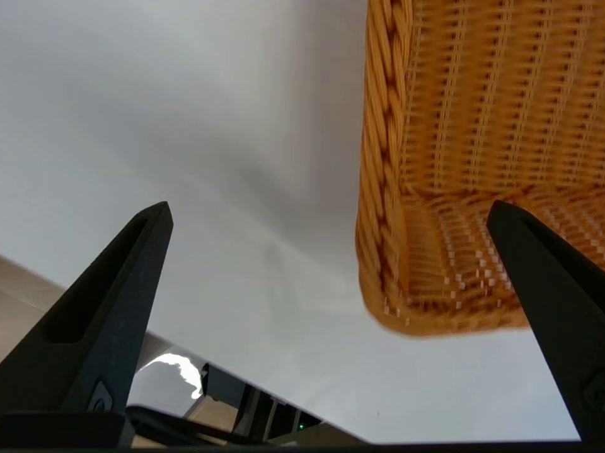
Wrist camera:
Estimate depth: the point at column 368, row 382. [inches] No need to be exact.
12 inches
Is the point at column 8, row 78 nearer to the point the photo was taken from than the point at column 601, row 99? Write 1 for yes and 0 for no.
1
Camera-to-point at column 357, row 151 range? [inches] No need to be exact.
9 inches
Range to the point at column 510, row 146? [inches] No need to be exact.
9 inches
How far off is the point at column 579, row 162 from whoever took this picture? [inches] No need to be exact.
10 inches
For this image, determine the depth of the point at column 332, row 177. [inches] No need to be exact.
9 inches
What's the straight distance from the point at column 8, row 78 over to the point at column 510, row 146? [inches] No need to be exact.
10 inches
